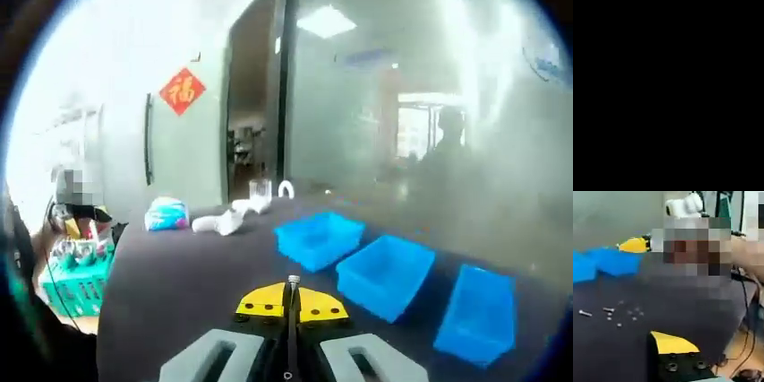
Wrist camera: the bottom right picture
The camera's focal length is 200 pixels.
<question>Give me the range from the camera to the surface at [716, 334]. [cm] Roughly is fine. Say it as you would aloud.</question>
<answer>forty centimetres</answer>
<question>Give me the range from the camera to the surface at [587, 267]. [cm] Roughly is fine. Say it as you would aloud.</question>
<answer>fifty centimetres</answer>
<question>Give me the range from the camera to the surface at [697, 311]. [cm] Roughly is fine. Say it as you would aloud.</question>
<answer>forty-eight centimetres</answer>
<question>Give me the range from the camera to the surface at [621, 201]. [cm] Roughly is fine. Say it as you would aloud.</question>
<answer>ninety-four centimetres</answer>
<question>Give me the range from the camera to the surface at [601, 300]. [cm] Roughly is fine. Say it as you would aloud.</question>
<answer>forty-three centimetres</answer>
